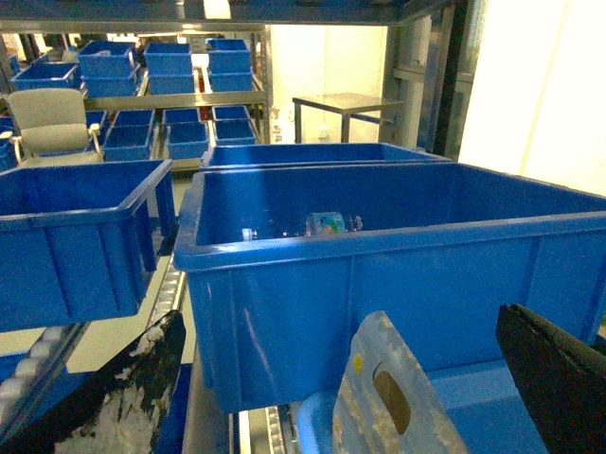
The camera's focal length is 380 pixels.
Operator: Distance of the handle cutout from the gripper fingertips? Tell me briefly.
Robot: About 0.144 meters straight-line.
